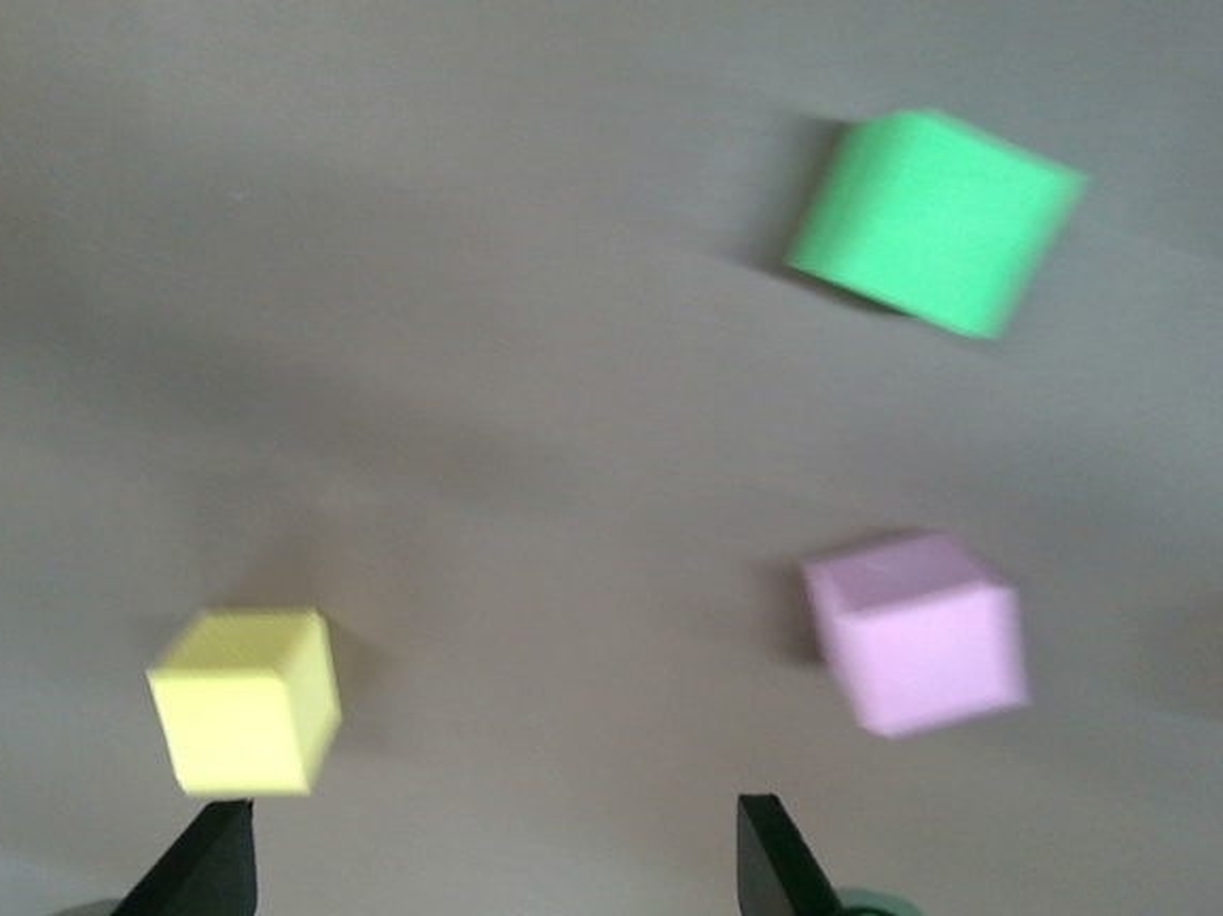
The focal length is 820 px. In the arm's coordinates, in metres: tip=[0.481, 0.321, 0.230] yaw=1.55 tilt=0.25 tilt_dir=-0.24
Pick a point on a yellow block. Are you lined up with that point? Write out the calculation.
Yellow block: pixel (244, 690)
Spot straight below the gripper: (548, 465)
Gap right in the image: about -0.130 m
Gap up in the image: about -0.083 m
Image right, in the arm's axes = (cos(yaw), sin(yaw)) = (cos(1.55), sin(1.55)) = (0.021, 1.000)
Image up, in the arm's axes = (-sin(yaw), cos(yaw)) = (-1.000, 0.021)
Move = gap right * image right + gap up * image up = -0.130 * (0.021, 1.000) + (-0.083) * (-1.000, 0.021) = (0.080, -0.132) m
New position = tip + move = (0.481, 0.321) + (0.080, -0.132) = (0.561, 0.189) m
Length of the move = sqrt(0.080^2 + (-0.132)^2) = 0.154 m
Lined up (within 0.02 m)? 0.154 >= 0.02, so no
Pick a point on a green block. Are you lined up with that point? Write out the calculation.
Green block: pixel (933, 221)
Spot straight below the gripper: (548, 465)
Gap right in the image: about 0.140 m
Gap up in the image: about 0.107 m
Image right, in the arm's axes = (cos(yaw), sin(yaw)) = (cos(1.55), sin(1.55)) = (0.021, 1.000)
Image up, in the arm's axes = (-sin(yaw), cos(yaw)) = (-1.000, 0.021)
Move = gap right * image right + gap up * image up = 0.140 * (0.021, 1.000) + 0.107 * (-1.000, 0.021) = (-0.104, 0.142) m
New position = tip + move = (0.481, 0.321) + (-0.104, 0.142) = (0.377, 0.463) m
Length of the move = sqrt((-0.104)^2 + 0.142^2) = 0.176 m
Lined up (within 0.02 m)? 0.176 >= 0.02, so no
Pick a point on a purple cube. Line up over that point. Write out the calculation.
Purple cube: pixel (918, 624)
Spot straight below the gripper: (548, 465)
Gap right in the image: about 0.158 m
Gap up in the image: about -0.055 m
Image right, in the arm's axes = (cos(yaw), sin(yaw)) = (cos(1.55), sin(1.55)) = (0.021, 1.000)
Image up, in the arm's axes = (-sin(yaw), cos(yaw)) = (-1.000, 0.021)
Move = gap right * image right + gap up * image up = 0.158 * (0.021, 1.000) + (-0.055) * (-1.000, 0.021) = (0.058, 0.157) m
New position = tip + move = (0.481, 0.321) + (0.058, 0.157) = (0.539, 0.478) m
Length of the move = sqrt(0.058^2 + 0.157^2) = 0.167 m
Already lined up (within 0.02 m)? 0.167 >= 0.02, so no
